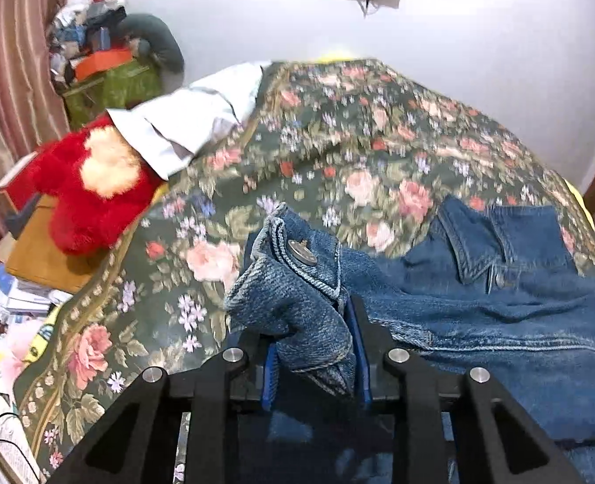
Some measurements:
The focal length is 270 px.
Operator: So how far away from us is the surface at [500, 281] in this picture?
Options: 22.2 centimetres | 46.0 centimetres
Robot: 22.2 centimetres
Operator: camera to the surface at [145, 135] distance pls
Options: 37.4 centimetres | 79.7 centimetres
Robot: 37.4 centimetres
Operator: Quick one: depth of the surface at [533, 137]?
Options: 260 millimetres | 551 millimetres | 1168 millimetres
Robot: 1168 millimetres
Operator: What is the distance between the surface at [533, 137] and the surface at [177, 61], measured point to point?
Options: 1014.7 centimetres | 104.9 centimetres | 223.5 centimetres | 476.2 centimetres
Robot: 223.5 centimetres
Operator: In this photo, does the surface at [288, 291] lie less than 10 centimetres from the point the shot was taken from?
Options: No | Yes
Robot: Yes
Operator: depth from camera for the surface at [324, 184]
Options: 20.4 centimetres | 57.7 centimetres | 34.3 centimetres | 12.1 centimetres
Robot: 34.3 centimetres
